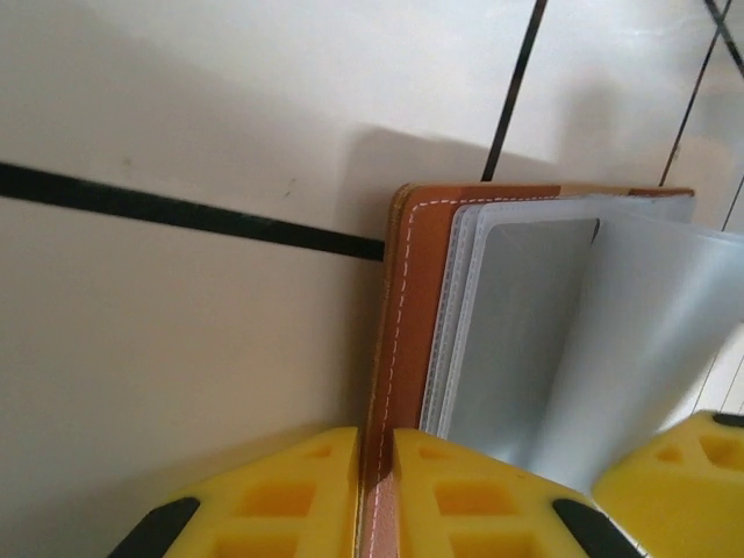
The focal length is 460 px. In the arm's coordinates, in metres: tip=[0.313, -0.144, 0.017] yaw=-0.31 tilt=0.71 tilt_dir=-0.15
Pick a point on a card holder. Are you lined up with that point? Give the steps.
Card holder: pixel (416, 302)
Where the gripper would land if it went straight down: (376, 449)
Offset right in the picture ≈ 0.008 m
Offset up in the picture ≈ 0.031 m
Picture right, in the arm's axes = (cos(yaw), sin(yaw)) = (cos(-0.31), sin(-0.31)) = (0.952, -0.305)
Picture up, in the arm's axes = (-sin(yaw), cos(yaw)) = (0.305, 0.952)
Move = offset right * picture right + offset up * picture up = 0.008 * (0.952, -0.305) + 0.031 * (0.305, 0.952) = (0.017, 0.027) m
Goal = tip + move = (0.313, -0.144) + (0.017, 0.027) = (0.330, -0.117) m
Length of the move = sqrt(0.017^2 + 0.027^2) = 0.032 m
Lined up (within 0.02 m)? 0.032 >= 0.02, so no
